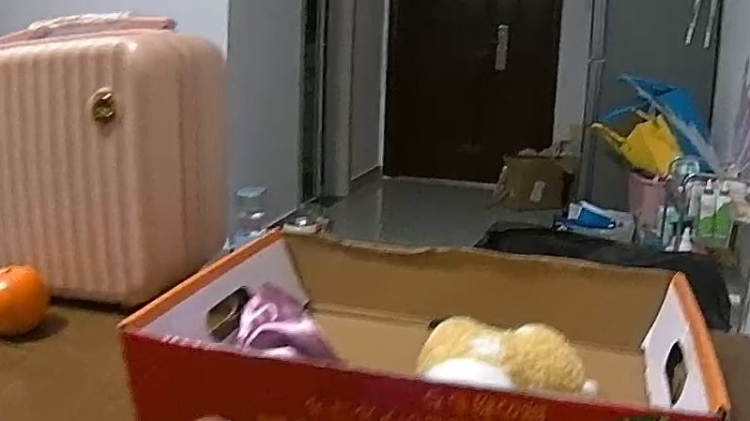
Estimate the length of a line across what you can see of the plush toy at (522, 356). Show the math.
Real span ≈ 9.9 cm
Edge pixels: (423, 347), (583, 363)
Apparent span = √((583 - 423)² + (363 - 347)²) = 161 px
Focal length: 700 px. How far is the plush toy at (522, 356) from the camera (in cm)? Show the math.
Distance from the camera = focal length × real span / apparent span = 700 × 9.9 / 161 = 43.0 cm
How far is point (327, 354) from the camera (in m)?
0.403
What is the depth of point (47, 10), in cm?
261.1
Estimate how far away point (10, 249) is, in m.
0.549
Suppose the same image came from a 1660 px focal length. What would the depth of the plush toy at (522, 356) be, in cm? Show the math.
Distance from the camera = focal length × real span / apparent span = 1660 × 9.9 / 161 = 102.1 cm
